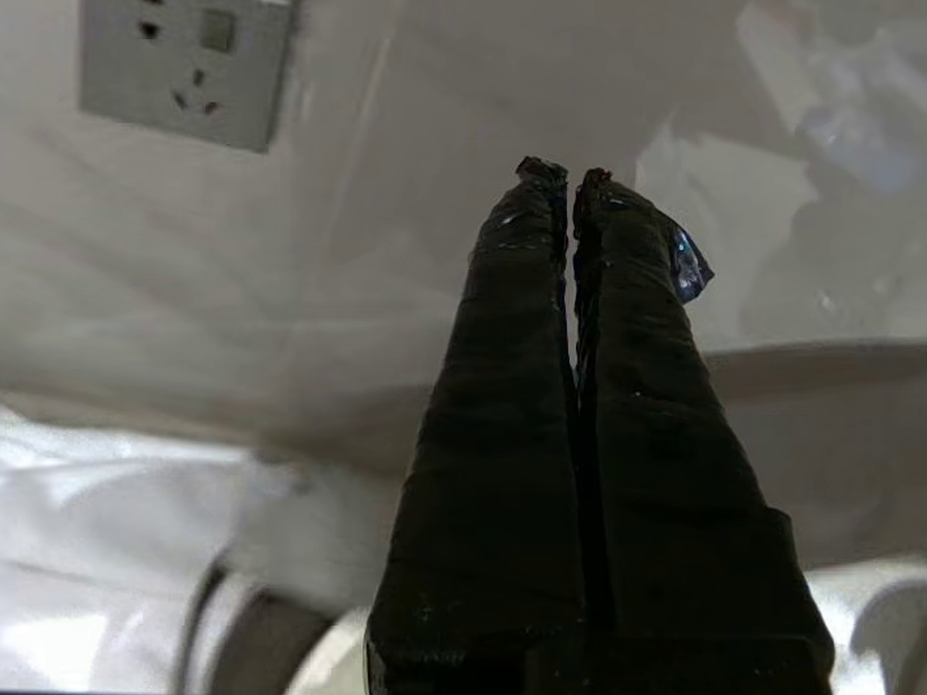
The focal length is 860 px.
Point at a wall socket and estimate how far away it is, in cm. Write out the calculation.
Pixel: (189, 41)
Edge pixels: (79, 15), (288, 64)
Size in the image = √((288 - 79)² + (64 - 15)²) = 215 px
Real size ≈ 9.4 cm
Depth = focal length · real size / size in the image = 860 · 9.4 / 215 = 37.6 cm
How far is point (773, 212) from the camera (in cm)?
48.4
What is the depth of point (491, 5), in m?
0.392
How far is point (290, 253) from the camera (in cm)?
48.3
